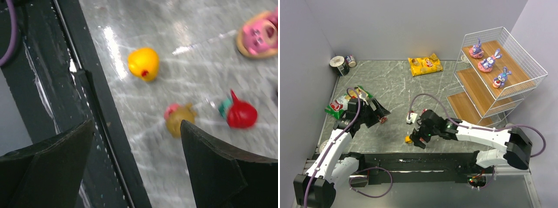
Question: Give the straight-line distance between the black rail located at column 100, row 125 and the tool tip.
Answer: 132 mm.

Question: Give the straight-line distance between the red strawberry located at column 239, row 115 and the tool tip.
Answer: 121 mm.

